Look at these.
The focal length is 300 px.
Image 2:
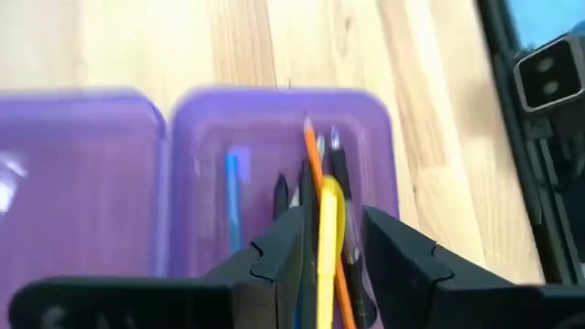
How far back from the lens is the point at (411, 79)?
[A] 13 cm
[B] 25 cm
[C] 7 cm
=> B
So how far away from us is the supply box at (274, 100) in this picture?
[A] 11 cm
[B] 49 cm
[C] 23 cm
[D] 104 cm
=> C
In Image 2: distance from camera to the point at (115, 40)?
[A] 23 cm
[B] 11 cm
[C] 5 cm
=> A
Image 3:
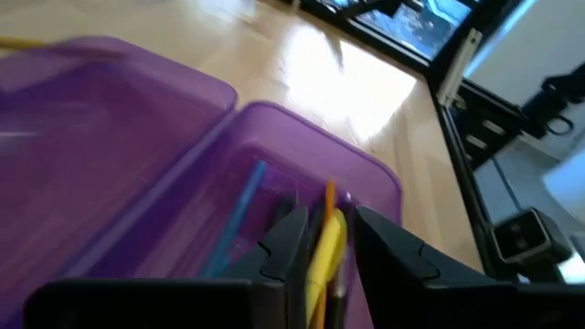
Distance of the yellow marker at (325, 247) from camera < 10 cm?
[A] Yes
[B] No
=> B
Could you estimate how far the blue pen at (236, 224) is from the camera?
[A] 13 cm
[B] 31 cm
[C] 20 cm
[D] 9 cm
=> C
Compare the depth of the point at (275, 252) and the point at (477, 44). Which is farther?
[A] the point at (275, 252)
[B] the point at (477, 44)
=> B
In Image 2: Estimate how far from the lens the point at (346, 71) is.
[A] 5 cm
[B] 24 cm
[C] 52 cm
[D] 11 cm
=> B
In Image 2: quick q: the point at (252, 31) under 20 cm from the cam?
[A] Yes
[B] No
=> B
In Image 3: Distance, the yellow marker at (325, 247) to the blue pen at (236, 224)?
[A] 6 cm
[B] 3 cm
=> A
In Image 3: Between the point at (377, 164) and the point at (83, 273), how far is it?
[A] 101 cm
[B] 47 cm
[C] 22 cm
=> C
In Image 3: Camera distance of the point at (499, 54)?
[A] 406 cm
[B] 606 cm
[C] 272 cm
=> C
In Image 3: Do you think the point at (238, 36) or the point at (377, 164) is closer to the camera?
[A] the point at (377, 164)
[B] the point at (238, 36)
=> A
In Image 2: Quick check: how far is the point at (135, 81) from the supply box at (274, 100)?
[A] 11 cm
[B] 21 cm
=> A
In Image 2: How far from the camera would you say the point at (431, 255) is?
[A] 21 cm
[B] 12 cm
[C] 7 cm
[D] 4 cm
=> C
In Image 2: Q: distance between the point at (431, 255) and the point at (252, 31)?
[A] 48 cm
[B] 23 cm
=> B
